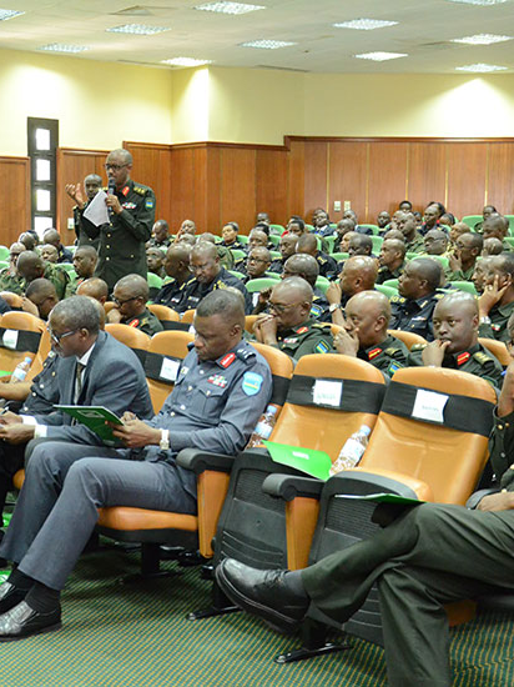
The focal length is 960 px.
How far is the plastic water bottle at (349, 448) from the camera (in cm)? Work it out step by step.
Edge pixels: (364, 424), (333, 475)
Physical size ~ 20.4 cm
Size in the image = sqrt((364 - 333)**2 + (475 - 424)**2) = 60 px
Distance from the camera = focal length * physical size / size in the image = 960 * 20.4 / 60 = 326.4 cm
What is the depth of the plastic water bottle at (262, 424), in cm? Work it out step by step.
Edge pixels: (274, 404), (255, 447)
Physical size ~ 17.3 cm
Size in the image = sqrt((274 - 255)**2 + (447 - 404)**2) = 47 px
Distance from the camera = focal length * physical size / size in the image = 960 * 17.3 / 47 = 353.4 cm
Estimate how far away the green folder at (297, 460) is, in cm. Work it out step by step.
Edge pixels: (263, 445), (332, 463)
Physical size ~ 22.0 cm
Size in the image = sqrt((332 - 263)**2 + (463 - 445)**2) = 71 px
Distance from the camera = focal length * physical size / size in the image = 960 * 22.0 / 71 = 297.5 cm
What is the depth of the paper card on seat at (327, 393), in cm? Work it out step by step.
Edge pixels: (311, 393), (342, 393)
Physical size ~ 10.8 cm
Size in the image = 342 - 311 = 31 px
Distance from the camera = focal length * physical size / size in the image = 960 * 10.8 / 31 = 334.5 cm
